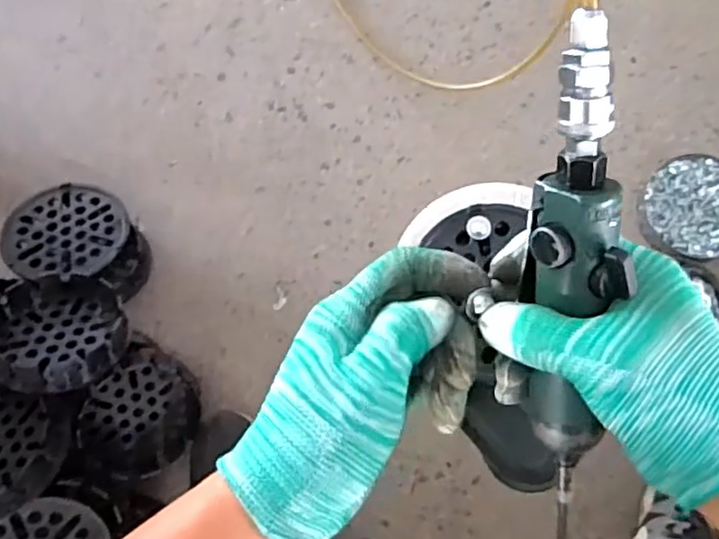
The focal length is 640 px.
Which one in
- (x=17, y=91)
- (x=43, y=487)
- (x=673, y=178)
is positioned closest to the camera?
(x=43, y=487)

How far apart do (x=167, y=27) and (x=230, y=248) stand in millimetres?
345

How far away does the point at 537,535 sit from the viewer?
71.8 centimetres

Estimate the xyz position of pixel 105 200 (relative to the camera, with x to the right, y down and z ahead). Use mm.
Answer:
(-308, -87, 830)

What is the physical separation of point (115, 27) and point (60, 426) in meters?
0.58

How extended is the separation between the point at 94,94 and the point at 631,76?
0.78 m

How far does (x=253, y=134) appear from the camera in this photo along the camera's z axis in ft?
2.85

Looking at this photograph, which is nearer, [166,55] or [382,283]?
[382,283]

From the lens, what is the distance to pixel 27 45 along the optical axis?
0.99 meters

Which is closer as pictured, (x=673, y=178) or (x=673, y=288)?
(x=673, y=288)

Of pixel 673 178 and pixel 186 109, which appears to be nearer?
pixel 673 178

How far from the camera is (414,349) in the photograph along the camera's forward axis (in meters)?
0.28

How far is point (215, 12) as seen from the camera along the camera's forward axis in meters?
0.93

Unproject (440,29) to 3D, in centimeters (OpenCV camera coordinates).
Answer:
(11.1, -32.8, 84.8)

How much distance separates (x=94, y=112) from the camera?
0.98m

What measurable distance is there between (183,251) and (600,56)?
69.1 cm

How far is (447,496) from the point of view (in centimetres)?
73.8

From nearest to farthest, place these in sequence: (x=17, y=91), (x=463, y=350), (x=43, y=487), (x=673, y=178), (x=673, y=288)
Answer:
(x=673, y=288) < (x=463, y=350) < (x=43, y=487) < (x=673, y=178) < (x=17, y=91)

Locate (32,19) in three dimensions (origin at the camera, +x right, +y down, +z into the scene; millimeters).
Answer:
(-481, -374, 1005)

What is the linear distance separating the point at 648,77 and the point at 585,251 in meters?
0.68

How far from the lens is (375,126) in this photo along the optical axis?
83.8 cm

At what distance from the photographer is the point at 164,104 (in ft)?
2.89

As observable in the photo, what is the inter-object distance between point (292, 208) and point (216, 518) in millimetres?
603
